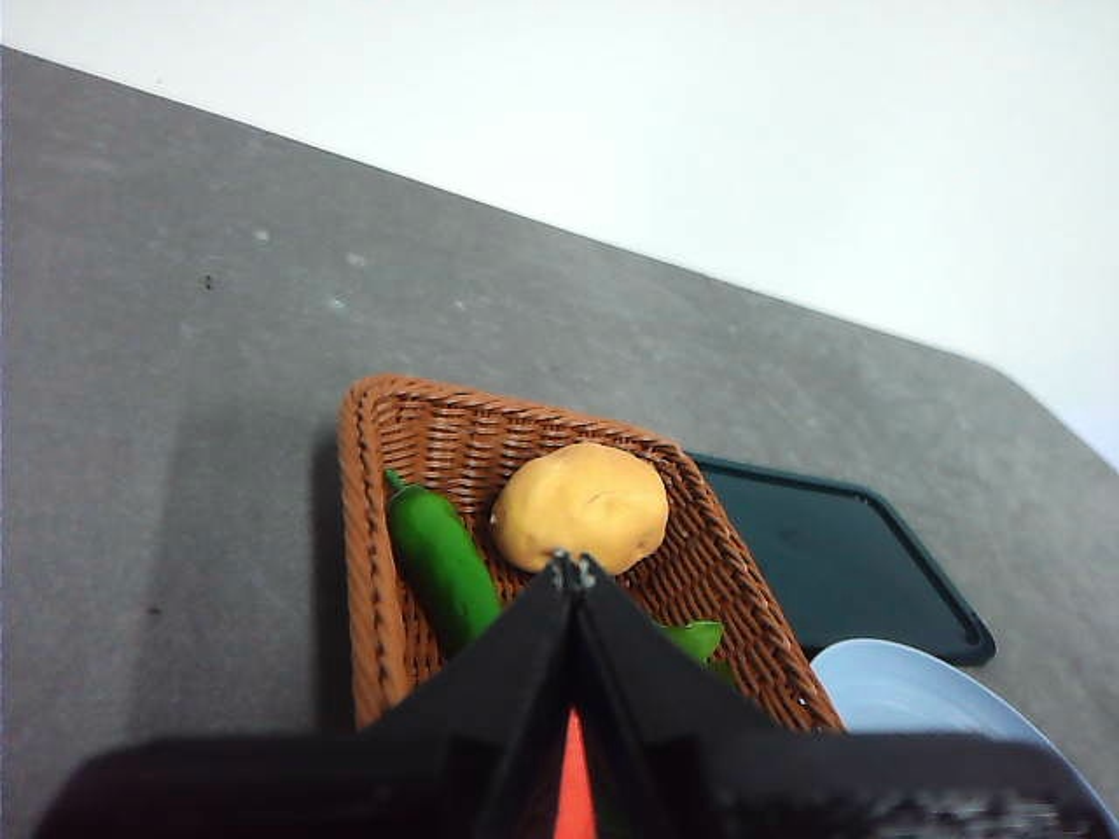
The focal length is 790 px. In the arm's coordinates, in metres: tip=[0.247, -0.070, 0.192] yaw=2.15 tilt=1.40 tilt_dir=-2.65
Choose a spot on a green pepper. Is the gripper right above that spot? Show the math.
Green pepper: pixel (441, 560)
Where the gripper would land: below the picture
Error right in the picture ≈ 0.003 m
Error up in the picture ≈ 0.151 m
Picture right, in the arm's axes = (cos(yaw), sin(yaw)) = (cos(2.15), sin(2.15)) = (-0.547, 0.837)
Picture up, in the arm's axes = (-sin(yaw), cos(yaw)) = (-0.837, -0.547)
Move = error right * picture right + error up * picture up = 0.003 * (-0.547, 0.837) + 0.151 * (-0.837, -0.547) = (-0.128, -0.080) m
Target = tip + move = (0.247, -0.070) + (-0.128, -0.080) = (0.119, -0.150) m
Distance to move = sqrt((-0.128)^2 + (-0.080)^2) = 0.151 m
Lined up (within 0.02 m)? 0.151 >= 0.02, so no
